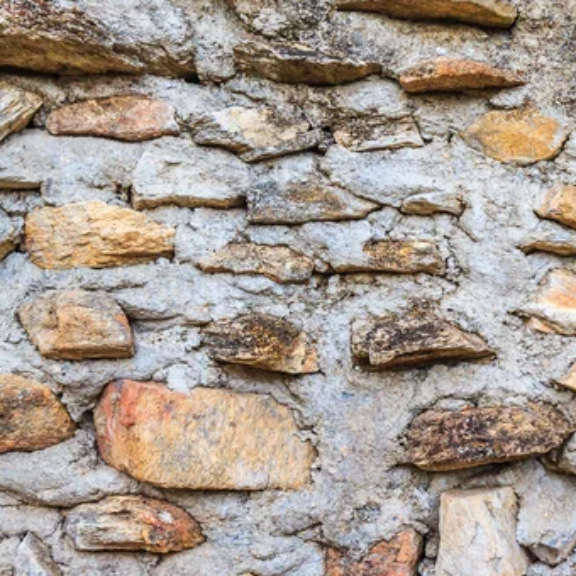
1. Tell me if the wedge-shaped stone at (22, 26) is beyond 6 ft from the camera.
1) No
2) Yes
1
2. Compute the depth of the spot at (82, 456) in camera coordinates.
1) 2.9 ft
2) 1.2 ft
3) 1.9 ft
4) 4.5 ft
4
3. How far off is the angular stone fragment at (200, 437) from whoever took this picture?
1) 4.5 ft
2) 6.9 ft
1
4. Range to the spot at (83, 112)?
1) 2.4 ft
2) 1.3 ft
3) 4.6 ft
3
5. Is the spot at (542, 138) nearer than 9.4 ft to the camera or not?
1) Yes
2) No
1
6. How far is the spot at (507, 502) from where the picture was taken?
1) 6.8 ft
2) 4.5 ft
2
